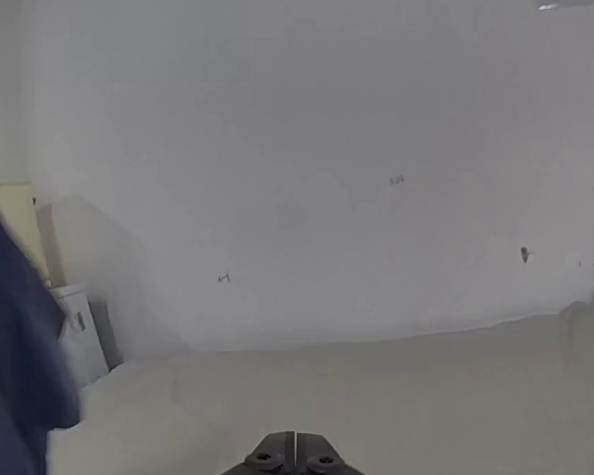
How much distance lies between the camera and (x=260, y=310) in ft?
4.389

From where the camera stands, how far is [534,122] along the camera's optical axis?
99.9 centimetres

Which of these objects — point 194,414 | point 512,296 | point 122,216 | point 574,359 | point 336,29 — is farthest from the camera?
point 122,216

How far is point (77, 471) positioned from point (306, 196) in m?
0.982

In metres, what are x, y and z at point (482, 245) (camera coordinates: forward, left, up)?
(1.086, -0.543, -0.017)

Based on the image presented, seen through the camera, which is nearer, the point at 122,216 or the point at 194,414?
the point at 194,414

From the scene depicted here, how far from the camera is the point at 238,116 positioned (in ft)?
4.248

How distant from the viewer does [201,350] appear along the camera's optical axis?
4.736 ft

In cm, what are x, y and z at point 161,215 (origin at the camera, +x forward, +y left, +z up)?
(144.0, 51.0, 8.5)

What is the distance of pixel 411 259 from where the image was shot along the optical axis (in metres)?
1.159

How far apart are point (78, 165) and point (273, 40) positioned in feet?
3.285

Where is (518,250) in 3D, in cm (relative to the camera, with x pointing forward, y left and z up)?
(105.1, -64.8, -3.2)

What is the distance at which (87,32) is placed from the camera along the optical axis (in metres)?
1.490

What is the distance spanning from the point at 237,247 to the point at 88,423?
737 mm

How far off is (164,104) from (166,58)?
18.3 cm

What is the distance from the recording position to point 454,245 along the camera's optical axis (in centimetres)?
111.3

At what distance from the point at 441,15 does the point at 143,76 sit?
1.091 m

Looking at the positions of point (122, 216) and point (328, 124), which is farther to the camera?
point (122, 216)

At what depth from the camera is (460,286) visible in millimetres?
1116

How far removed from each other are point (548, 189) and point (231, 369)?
106.9cm

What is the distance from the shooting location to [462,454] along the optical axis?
20.02 inches

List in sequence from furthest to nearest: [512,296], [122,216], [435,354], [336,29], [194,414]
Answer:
[122,216], [336,29], [512,296], [435,354], [194,414]

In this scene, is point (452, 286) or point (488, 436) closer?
point (488, 436)
